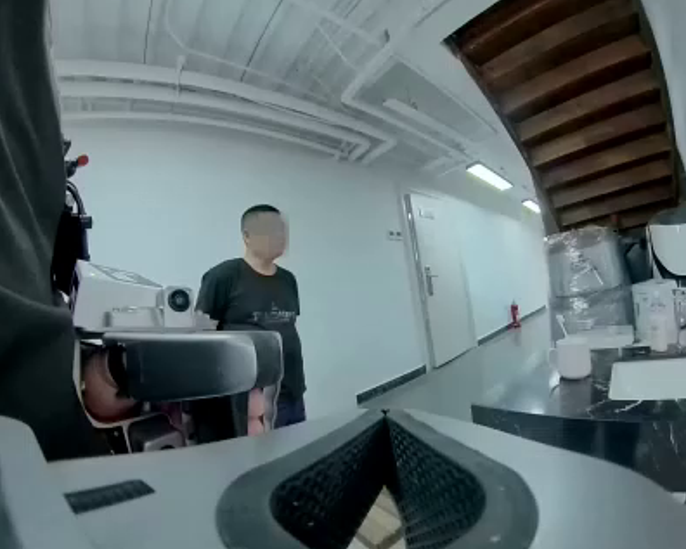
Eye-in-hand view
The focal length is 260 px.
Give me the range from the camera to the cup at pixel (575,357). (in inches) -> 18.1 inches
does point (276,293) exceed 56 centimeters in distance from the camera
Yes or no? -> Yes
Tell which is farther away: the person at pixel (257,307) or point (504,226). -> Point (504,226)
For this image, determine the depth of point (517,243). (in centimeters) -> 413.4 centimeters
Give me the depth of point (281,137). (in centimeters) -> 202.7 centimeters
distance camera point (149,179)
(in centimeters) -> 160.4 centimeters
